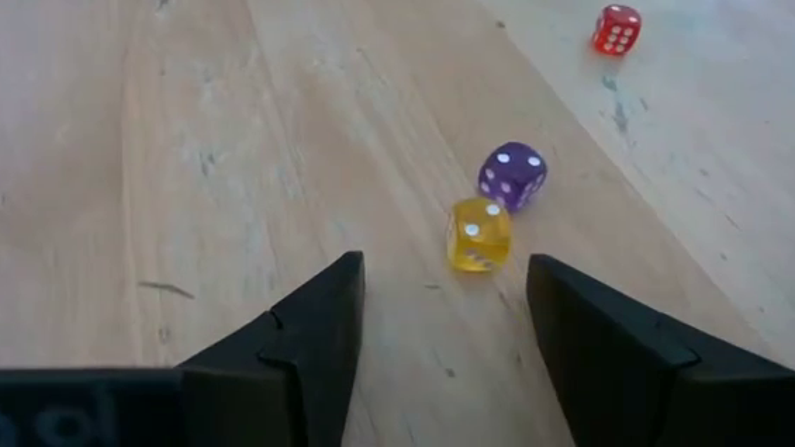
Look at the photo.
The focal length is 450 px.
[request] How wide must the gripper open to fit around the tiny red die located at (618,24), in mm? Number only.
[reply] 15
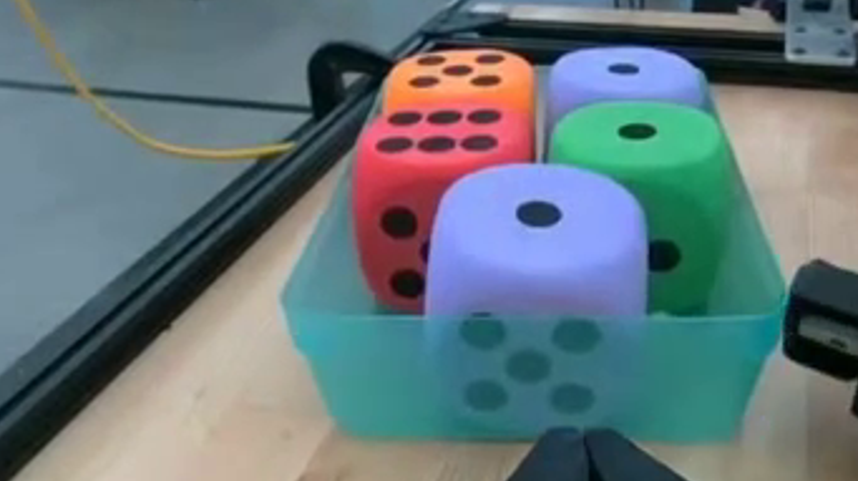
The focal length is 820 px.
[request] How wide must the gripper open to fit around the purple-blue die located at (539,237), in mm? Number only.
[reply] 75
